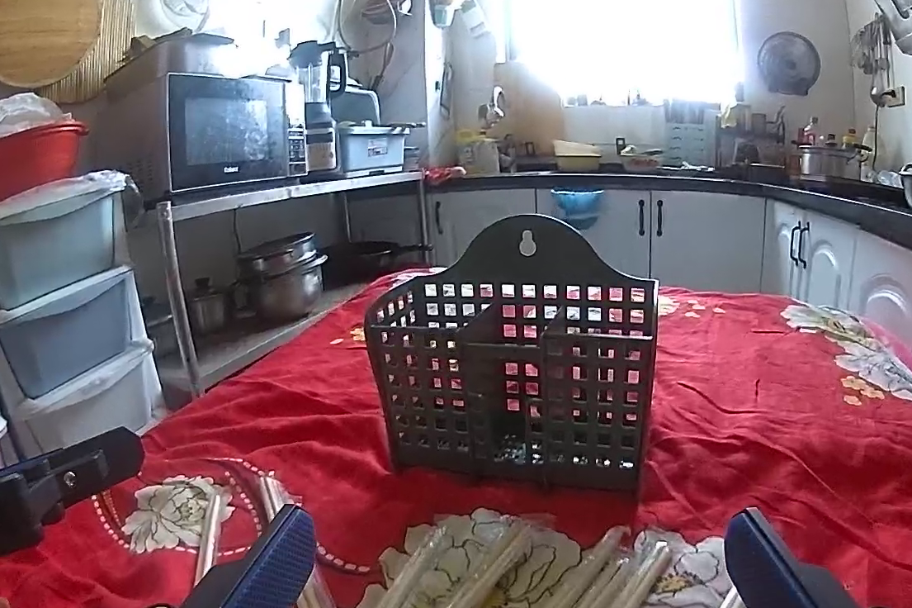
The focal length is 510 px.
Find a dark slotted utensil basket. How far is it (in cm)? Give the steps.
Pixel: (545, 312)
Edges: (494, 476), (524, 215)
Apparent size = √((524 - 494)² + (476 - 215)²) = 263 px
Real size ≈ 17.6 cm
Distance = focal length · real size / apparent size = 510 · 17.6 / 263 = 34.1 cm
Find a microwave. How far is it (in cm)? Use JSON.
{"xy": [183, 133], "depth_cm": 78.1}
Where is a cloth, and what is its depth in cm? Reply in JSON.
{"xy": [783, 409], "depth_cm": 37.4}
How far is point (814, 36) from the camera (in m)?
1.626
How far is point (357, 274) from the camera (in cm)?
164.0
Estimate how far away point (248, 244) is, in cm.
143.8
